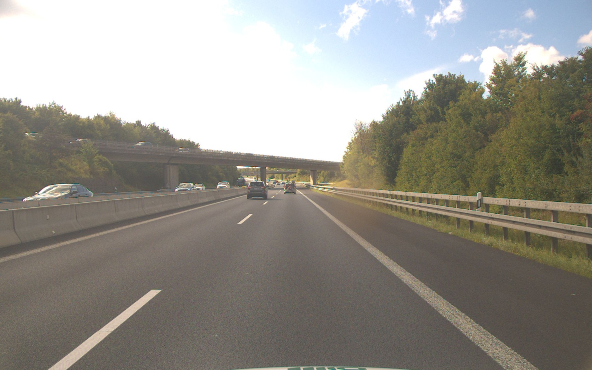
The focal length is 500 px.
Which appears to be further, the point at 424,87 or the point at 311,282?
the point at 424,87

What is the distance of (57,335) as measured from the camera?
5.07 m

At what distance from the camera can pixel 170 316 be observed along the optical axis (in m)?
5.87

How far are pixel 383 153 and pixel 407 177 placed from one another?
5988mm

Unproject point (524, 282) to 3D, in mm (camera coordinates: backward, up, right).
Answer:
(-8046, -1547, 3620)

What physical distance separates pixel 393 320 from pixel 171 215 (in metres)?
18.7

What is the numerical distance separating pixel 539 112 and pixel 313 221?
9960 mm

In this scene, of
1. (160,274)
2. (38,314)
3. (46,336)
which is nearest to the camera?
(46,336)

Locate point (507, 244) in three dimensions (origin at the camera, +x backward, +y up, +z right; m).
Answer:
(-12.21, -1.47, 5.08)

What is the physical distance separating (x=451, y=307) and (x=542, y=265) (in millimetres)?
4588

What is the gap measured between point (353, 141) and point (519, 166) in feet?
173

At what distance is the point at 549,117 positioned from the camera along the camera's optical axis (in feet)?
61.1

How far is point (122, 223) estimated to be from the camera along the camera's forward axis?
18.5 metres

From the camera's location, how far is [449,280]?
26.8ft

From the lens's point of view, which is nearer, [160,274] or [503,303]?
[503,303]

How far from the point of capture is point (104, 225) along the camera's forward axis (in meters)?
17.3

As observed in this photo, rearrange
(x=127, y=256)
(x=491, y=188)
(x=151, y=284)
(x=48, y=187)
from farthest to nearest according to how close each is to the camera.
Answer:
(x=48, y=187)
(x=491, y=188)
(x=127, y=256)
(x=151, y=284)

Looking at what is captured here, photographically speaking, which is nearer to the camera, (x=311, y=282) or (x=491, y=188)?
(x=311, y=282)

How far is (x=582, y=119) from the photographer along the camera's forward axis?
56.1 ft

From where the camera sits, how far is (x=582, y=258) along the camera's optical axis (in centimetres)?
921

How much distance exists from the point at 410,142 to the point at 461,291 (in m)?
33.8

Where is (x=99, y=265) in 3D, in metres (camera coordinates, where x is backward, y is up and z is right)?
(-9.24, -1.48, -3.74)

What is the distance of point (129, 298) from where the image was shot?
660 centimetres
